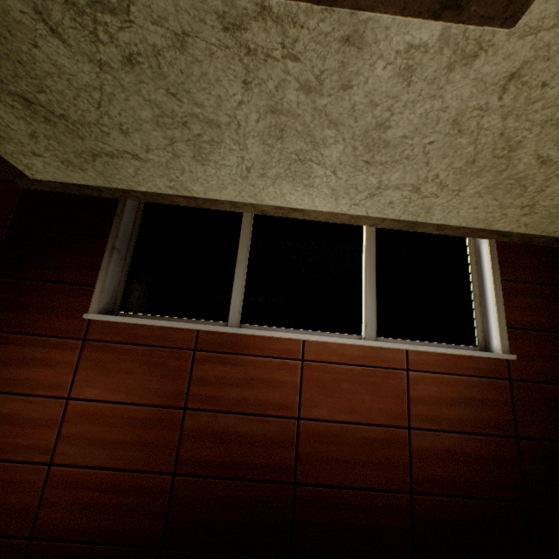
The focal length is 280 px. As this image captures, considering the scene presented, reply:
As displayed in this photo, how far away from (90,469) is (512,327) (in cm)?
407

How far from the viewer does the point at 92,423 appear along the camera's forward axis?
2375 mm

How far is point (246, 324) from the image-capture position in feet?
9.29

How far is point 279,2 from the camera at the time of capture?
3.89 ft

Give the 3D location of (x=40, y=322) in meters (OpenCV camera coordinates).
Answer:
(-2.19, 0.40, 2.56)

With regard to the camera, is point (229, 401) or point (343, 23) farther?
point (229, 401)

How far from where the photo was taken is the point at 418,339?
2.91 m

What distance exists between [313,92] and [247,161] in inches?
30.0

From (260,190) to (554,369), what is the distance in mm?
3324

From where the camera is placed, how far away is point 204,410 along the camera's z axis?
2.45m

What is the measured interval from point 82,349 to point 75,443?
0.76m

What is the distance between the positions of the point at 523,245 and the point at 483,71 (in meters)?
2.48

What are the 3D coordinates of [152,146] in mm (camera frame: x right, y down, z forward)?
(-961, -1007, 2113)

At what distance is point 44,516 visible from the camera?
2.19 metres

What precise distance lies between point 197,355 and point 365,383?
157 centimetres

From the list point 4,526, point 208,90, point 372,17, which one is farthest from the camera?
point 4,526

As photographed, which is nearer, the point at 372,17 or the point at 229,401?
the point at 372,17

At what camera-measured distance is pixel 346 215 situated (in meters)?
2.84

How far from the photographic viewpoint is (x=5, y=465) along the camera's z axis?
2.26m

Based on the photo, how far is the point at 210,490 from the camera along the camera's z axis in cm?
230

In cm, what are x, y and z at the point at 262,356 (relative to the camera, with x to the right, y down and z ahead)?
(-16, 72, 260)

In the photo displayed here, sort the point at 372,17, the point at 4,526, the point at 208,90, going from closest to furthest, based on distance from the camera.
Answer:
the point at 372,17, the point at 208,90, the point at 4,526

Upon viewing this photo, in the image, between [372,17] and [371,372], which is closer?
[372,17]
